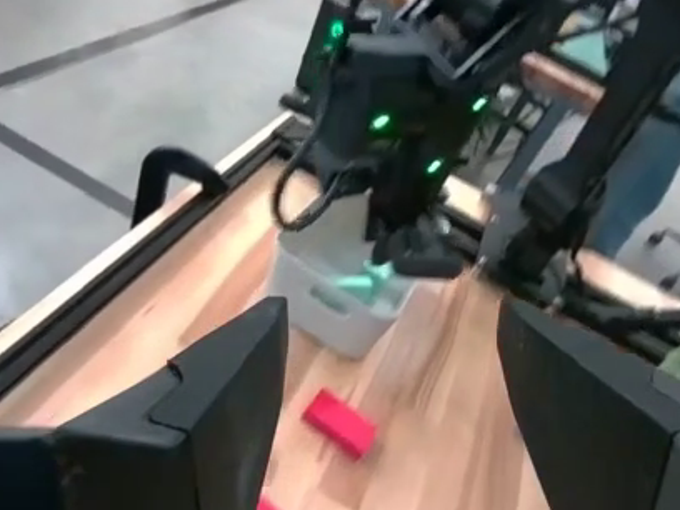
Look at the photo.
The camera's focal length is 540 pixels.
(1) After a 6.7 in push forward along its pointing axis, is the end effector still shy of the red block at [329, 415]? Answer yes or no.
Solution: Yes
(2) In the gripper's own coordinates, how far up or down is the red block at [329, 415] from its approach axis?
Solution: Down by 9.9 in
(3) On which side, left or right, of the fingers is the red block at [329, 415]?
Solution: Left
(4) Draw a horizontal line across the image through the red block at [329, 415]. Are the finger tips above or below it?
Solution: Above
